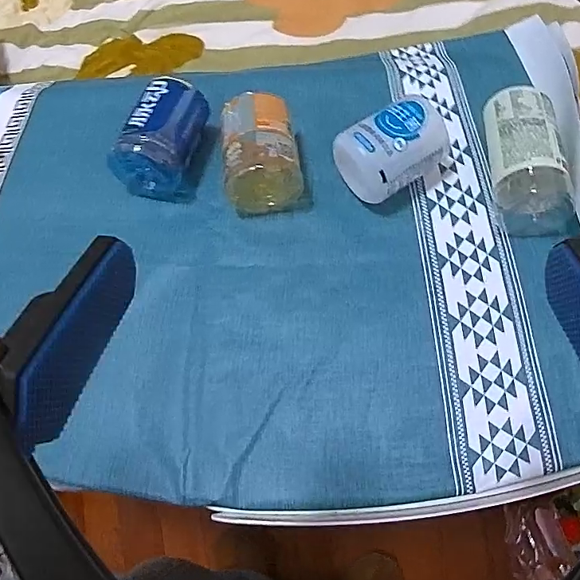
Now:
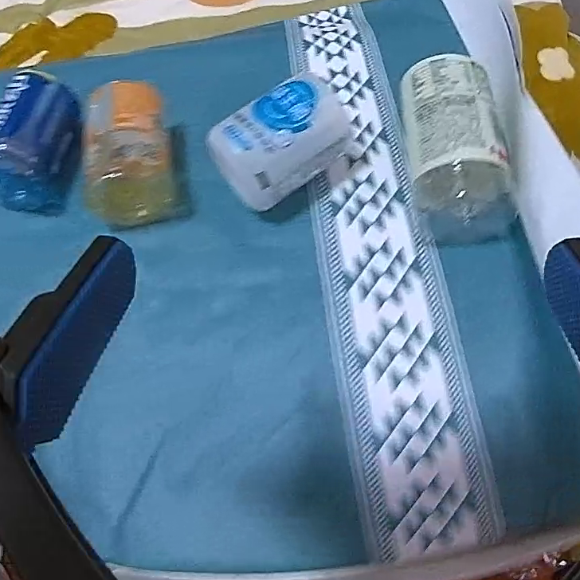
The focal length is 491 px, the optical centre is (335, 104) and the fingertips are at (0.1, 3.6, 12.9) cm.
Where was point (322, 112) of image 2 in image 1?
[429, 126]
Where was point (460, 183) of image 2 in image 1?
[532, 185]
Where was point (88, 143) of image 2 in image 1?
[228, 141]
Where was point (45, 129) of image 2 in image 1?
[184, 127]
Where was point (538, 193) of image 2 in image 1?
out of view
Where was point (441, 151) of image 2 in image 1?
[520, 159]
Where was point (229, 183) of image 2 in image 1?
[345, 181]
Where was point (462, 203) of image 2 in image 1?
[532, 200]
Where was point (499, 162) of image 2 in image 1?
[563, 170]
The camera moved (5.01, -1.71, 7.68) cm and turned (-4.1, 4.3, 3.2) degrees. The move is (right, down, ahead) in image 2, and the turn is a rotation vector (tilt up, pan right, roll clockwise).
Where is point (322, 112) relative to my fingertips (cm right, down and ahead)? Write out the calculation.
Same point in image 1: (429, 126)
Lens distortion: small
Without the rotation = (429, 126) rotated by (4.1, -4.3, -3.2) degrees = (391, 87)
Parallax in x = 391 - 322 = 69 px
Pixels from centre = 391 - 335 = 56 px
Depth = (focal length * move right - pixels from centre * move ahead) / parallax = (491 * 5.01 - 56 * 7.68) / 69 = (2459.91 - 430.08) / 69 = 2029.83 / 69 = 29.4 cm
Right of the camera = (x - centre x) * depth / focal length = (322 - 335) * 29.4 / 491 = -0.8 cm
Down from the camera = (y - centre y) * depth / focal length = (112 - 104) * 29.4 / 491 = 0.5 cm
Offset = (right, down, depth) - fingertips = (-0.8, 0.5, 29.4) - (0.1, 3.6, 12.9) = (-0.9, -3.1, 16.5) cm
Is that point where the fingertips would close? no
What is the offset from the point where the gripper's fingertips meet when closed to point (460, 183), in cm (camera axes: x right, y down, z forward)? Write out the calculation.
Same point in image 1: (532, 185)
Lens distortion: too large to triangulate
Depth by eye: about 26.6 cm
Right of the camera: about 7.0 cm
Down from the camera: about 4.4 cm
Offset = (right, down, depth) - fingertips = (7.0, 4.4, 26.6) - (0.1, 3.6, 12.9) = (6.9, 0.8, 13.7) cm
Is that point where the fingertips would close? no
